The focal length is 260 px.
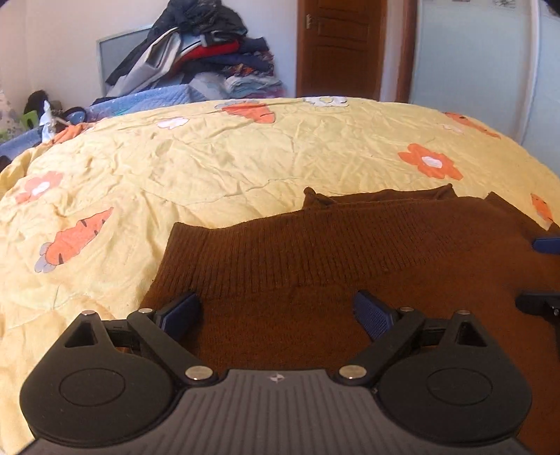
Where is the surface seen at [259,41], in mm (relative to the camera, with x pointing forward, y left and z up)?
(1623, 133, 1481)

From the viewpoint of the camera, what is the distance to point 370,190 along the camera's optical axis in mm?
245

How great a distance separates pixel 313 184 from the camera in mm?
251

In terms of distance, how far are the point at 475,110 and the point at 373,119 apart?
82.8 centimetres

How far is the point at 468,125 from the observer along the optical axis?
0.498 m

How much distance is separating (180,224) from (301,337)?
123mm

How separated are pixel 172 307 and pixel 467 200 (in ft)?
0.886

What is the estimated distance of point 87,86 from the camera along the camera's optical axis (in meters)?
1.643

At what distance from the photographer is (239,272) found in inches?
5.84

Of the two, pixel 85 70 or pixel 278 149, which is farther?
pixel 85 70

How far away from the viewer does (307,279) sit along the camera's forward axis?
0.471 feet

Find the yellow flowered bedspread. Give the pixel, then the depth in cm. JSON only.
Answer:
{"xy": [209, 168], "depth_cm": 27.3}

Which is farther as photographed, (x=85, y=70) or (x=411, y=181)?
(x=85, y=70)

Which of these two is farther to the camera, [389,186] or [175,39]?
[175,39]

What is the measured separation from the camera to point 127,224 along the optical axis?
19.9 cm

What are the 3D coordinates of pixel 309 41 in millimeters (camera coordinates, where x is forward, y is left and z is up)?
(1815, -287, 1666)

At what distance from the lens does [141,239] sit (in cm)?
18.5

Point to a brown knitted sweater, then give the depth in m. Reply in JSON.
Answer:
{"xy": [315, 252], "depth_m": 0.158}

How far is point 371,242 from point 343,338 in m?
0.070
